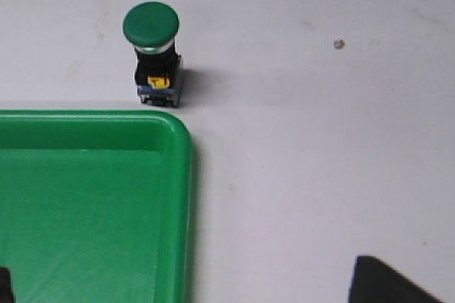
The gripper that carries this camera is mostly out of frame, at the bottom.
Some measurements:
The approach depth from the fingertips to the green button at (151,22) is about 26 centimeters.
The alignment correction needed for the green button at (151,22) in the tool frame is 2 centimeters left and 3 centimeters up.
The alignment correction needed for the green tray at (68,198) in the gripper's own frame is 8 centimeters left and 9 centimeters down.
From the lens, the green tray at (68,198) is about 37 centimeters away.
